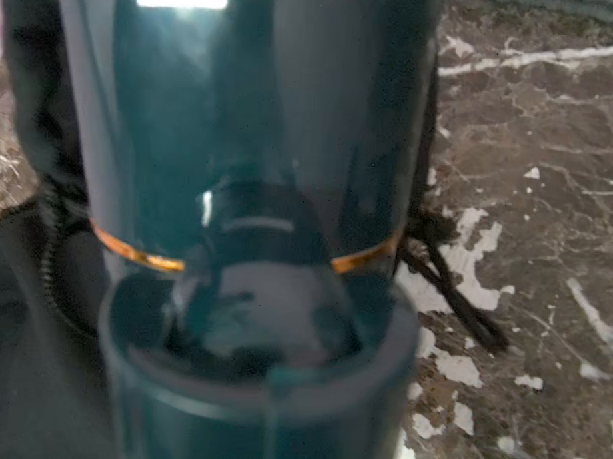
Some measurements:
Estimate the real-world distance between point <537, 12> and point <185, 63>. No need to be exact. Answer: Approx. 303 millimetres.
how far away is point <571, 206> from the camera in this shot
No need to be exact. Answer: Approx. 253 millimetres.
How far are point <435, 212> and point <25, 339> from each other? No need to be exact. Answer: Approx. 250 millimetres.
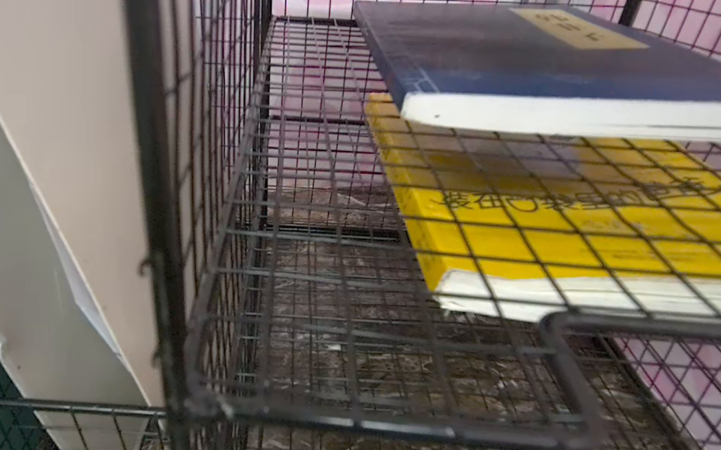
Estimate the real-world distance between point <616, 95> and point <618, 71>. No need to be exact. Answer: Approx. 28 millimetres.
how far away is point <34, 378> from the camera in this shot
No need to be exact. Answer: Approx. 143 millimetres.
How far are point <34, 378> and point <693, 198> from each other? No need to be exact. Answer: Approx. 257 millimetres.
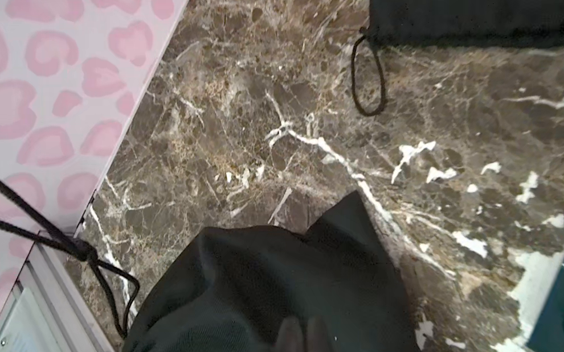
Estimate the real-world distance between point <321, 166> and point <117, 159>. No need to be exact. Answer: Approx. 306 millimetres.
how far away is point <140, 85> from the camera in this shot
No need to be exact. Answer: Approx. 586 millimetres.
How far are point <363, 295> and point <33, 334> from each other? No need to be exact. Answer: Approx. 471 millimetres.
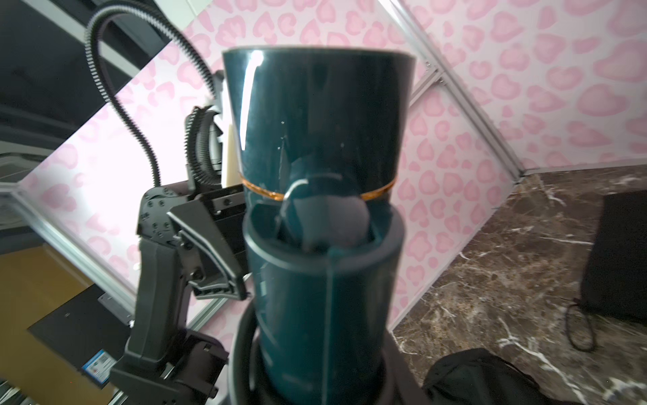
Estimate the real-world distance between point <588, 341> and point <534, 316>. No need to be exact. Answer: Approx. 72 millimetres.
how far away is point <588, 341> from the camera in this shot
No need to be exact. Answer: Approx. 330 millimetres.
How far are point <104, 123> and point <410, 200> from each other? No need to be exact. Answer: Approx. 870 millimetres.
